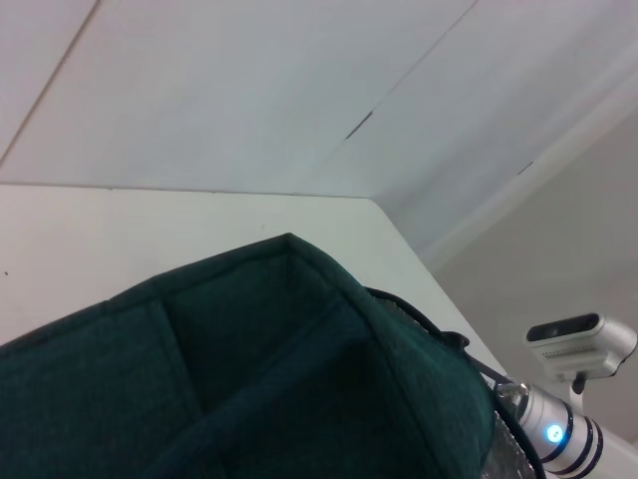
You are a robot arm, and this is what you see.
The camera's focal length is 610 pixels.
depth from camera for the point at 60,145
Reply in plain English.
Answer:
It's about 0.46 m away.
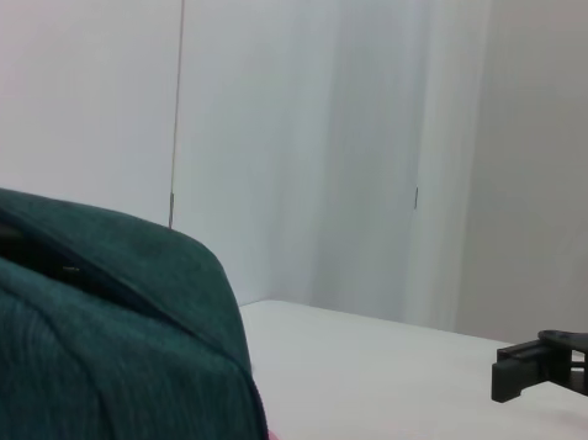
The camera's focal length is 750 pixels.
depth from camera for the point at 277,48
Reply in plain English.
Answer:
It's about 0.90 m away.
